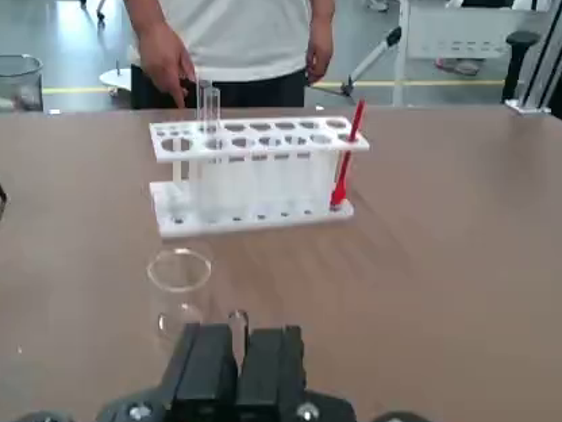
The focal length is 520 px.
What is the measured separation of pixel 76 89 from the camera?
8.698ft

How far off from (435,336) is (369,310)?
0.200ft

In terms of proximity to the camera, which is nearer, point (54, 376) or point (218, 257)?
point (54, 376)

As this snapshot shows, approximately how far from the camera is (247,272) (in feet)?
1.665

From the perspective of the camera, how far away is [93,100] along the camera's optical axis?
2.564 metres

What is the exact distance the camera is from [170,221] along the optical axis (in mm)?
550

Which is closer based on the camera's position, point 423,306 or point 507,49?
point 423,306

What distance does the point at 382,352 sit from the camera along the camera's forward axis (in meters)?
0.444

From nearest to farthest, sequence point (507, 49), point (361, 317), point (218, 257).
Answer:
point (361, 317) → point (218, 257) → point (507, 49)

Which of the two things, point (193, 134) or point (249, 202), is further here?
point (249, 202)

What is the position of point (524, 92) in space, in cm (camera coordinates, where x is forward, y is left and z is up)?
(95.4, -44.8, 21.8)

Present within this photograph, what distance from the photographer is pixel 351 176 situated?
0.683 m

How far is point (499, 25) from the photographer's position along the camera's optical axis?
8.672 ft

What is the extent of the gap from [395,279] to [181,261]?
212 millimetres

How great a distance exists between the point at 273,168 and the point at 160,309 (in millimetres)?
190

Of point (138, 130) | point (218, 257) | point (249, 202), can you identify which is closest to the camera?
point (218, 257)

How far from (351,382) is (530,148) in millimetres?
571

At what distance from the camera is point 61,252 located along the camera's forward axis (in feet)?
1.647

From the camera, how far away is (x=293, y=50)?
3.318ft

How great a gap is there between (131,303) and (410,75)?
323.7cm

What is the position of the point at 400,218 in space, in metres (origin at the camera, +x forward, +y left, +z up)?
(0.613, -0.139, -0.008)

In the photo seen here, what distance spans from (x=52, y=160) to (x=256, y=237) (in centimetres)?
28.2

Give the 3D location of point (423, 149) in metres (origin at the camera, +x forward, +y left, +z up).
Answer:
(0.771, -0.210, 0.091)
